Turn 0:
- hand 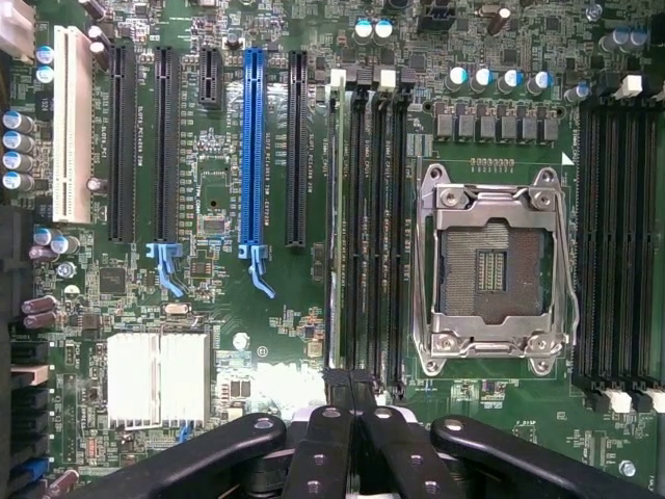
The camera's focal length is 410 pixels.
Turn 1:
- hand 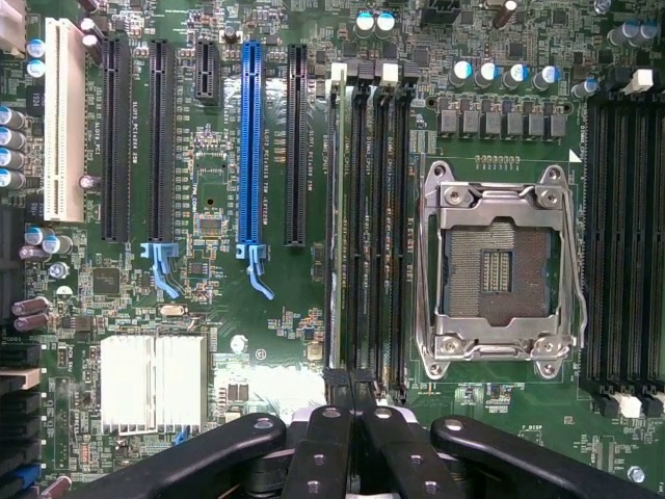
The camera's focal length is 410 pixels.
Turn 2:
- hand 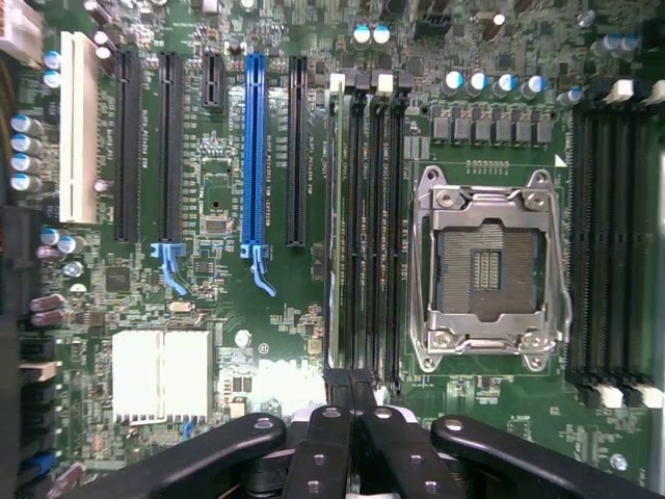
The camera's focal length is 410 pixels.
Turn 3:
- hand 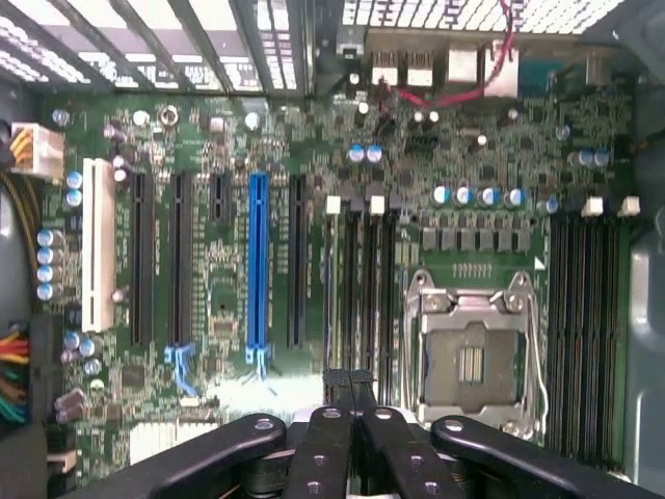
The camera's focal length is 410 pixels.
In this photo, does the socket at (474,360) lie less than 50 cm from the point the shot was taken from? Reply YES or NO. YES.
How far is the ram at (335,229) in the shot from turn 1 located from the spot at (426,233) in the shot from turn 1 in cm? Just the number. 4.3
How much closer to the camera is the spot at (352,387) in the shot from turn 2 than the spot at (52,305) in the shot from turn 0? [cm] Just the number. 5.6
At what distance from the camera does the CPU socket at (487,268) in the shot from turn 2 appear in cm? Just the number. 20.4
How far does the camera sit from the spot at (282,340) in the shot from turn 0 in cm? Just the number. 19.8
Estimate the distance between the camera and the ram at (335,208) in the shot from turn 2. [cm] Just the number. 20.3
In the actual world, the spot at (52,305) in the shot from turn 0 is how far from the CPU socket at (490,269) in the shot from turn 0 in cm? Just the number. 21.0
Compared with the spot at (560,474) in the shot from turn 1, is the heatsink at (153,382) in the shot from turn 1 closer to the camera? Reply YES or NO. NO.
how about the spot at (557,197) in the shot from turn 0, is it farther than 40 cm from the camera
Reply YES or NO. NO.
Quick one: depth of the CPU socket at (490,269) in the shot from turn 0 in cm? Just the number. 19.9
